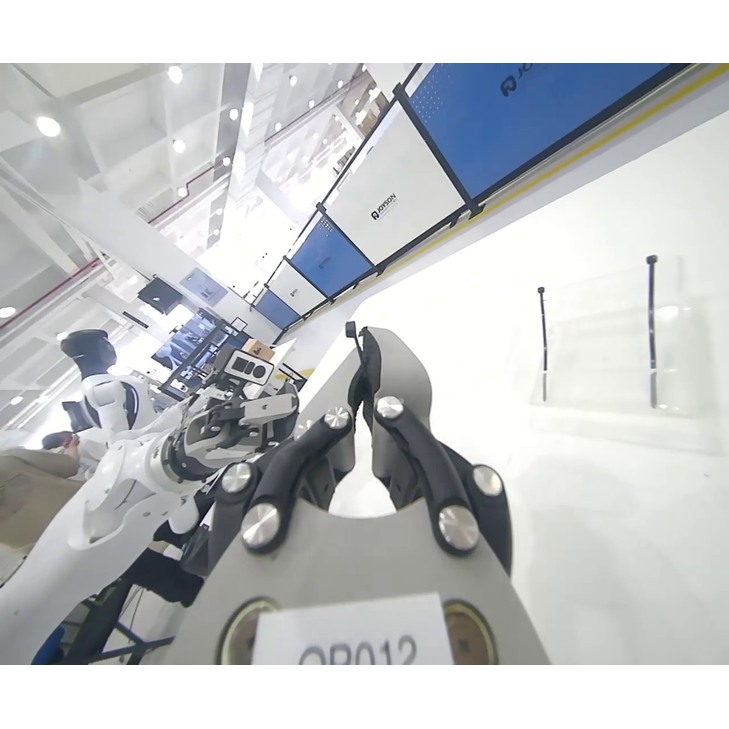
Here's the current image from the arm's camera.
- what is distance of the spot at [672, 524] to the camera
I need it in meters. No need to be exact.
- 0.12 meters
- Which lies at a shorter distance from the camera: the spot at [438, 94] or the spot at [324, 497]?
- The spot at [324, 497]
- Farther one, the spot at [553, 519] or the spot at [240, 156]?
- The spot at [240, 156]
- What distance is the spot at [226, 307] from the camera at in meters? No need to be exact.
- 4.07 meters
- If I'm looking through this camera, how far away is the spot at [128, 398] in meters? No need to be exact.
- 1.10 meters
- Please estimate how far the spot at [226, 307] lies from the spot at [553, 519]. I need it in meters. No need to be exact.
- 4.74 meters
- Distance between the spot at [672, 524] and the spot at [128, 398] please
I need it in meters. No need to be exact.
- 1.58 meters
